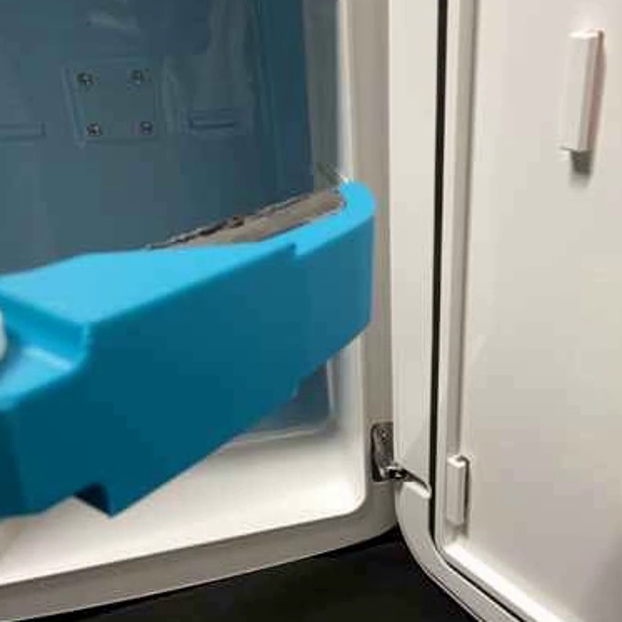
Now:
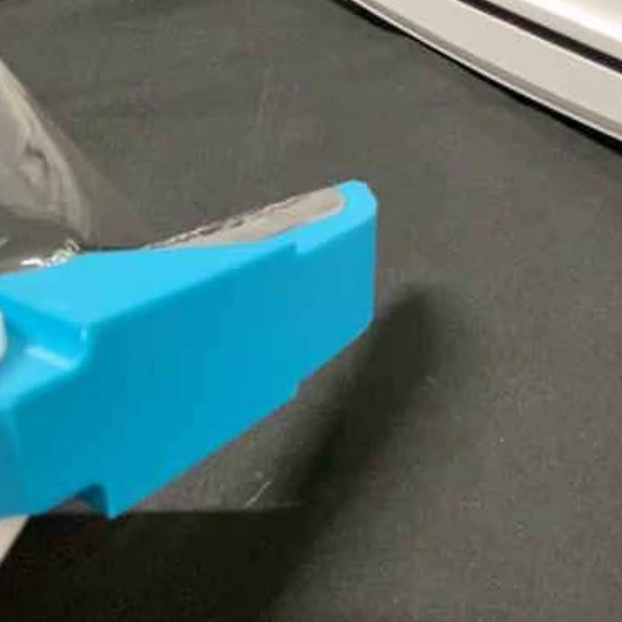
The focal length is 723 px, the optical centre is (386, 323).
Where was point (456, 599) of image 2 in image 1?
out of view
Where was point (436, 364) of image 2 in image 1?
out of view
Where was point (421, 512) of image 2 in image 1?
out of view
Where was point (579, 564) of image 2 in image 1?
out of view
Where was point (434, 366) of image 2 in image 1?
out of view
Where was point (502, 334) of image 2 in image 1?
out of view
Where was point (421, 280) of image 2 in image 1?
out of view
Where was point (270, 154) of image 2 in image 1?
out of view
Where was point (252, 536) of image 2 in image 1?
out of view
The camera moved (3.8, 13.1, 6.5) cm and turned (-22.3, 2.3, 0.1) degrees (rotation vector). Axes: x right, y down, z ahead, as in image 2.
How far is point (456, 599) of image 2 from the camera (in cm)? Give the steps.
Match in image 1: out of view, so can't triangulate
Depth ~ 15.2 cm
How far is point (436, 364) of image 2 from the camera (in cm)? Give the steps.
Match in image 1: out of view, so can't triangulate
Depth ~ 19.2 cm
